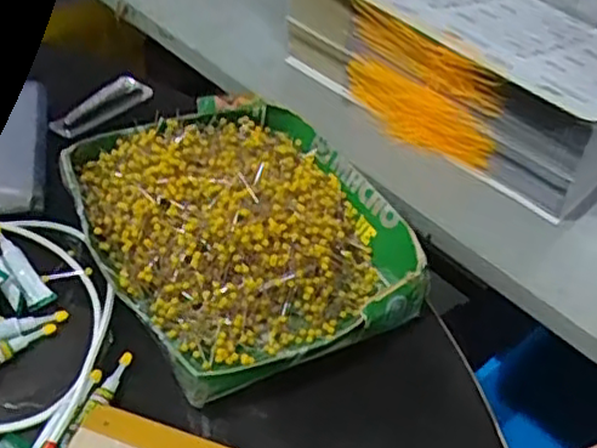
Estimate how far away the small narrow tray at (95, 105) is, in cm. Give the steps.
Opposite edges: (54, 133), (143, 83)
Actual size ≈ 9.6 cm
Apparent size = sqrt((143 - 54)^2 + (133 - 83)^2) = 102 px
Focal length ≈ 730 px
Depth = focal length * actual size / apparent size = 730 * 9.6 / 102 = 68.7 cm
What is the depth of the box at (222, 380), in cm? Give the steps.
Opposite edges: (111, 286), (368, 180)
Actual size ≈ 22.2 cm
Apparent size = sqrt((368 - 111)^2 + (286 - 180)^2) = 278 px
Depth = focal length * actual size / apparent size = 730 * 22.2 / 278 = 58.3 cm
